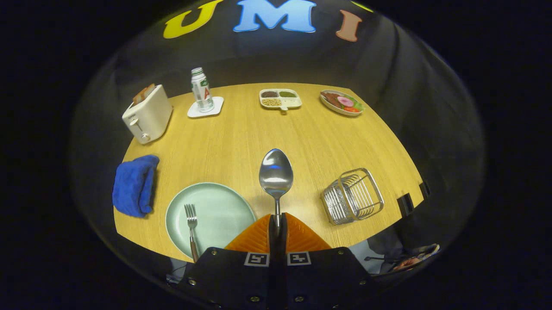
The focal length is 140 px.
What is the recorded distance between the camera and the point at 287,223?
11.9 centimetres

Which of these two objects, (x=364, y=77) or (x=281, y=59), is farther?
(x=364, y=77)

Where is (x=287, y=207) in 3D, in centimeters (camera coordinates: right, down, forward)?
(1.7, 11.0, 27.4)

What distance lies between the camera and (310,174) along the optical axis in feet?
1.07

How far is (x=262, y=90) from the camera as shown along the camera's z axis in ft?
1.82

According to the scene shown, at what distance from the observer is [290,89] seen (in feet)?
1.88

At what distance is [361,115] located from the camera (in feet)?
1.70

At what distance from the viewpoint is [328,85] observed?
0.69 metres

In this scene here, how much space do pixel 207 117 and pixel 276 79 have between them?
42.3cm

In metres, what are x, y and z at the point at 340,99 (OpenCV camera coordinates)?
(0.269, -0.304, 0.519)

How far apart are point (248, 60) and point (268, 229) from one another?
0.69 meters

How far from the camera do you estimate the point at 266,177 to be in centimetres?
15.6

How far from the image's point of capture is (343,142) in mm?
399

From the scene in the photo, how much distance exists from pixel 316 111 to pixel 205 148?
0.41 metres

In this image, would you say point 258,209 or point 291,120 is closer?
point 258,209

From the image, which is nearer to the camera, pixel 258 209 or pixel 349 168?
pixel 258 209

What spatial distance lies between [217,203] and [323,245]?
0.24m
